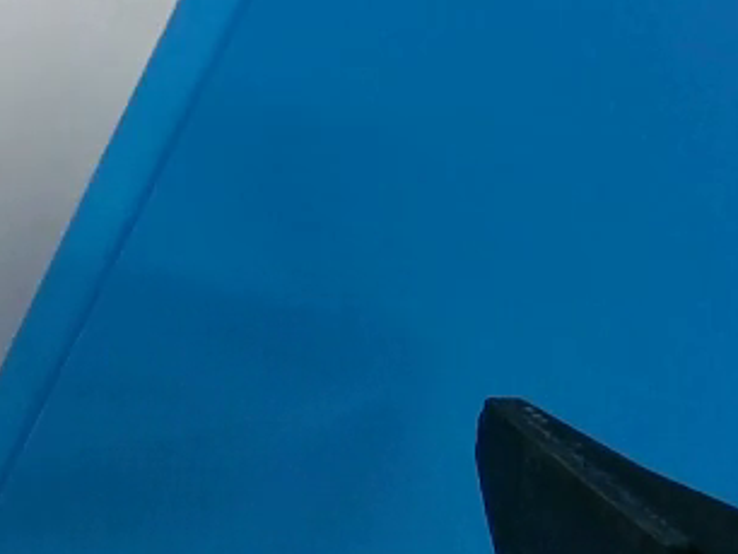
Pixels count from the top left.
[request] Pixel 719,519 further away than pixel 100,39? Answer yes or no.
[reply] No
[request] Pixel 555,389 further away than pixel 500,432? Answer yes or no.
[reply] Yes
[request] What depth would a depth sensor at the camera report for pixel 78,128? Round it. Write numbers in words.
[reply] Ten inches
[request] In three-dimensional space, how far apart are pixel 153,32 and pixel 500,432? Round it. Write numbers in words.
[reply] Seven inches
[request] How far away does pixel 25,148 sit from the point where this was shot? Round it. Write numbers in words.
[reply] Nine inches
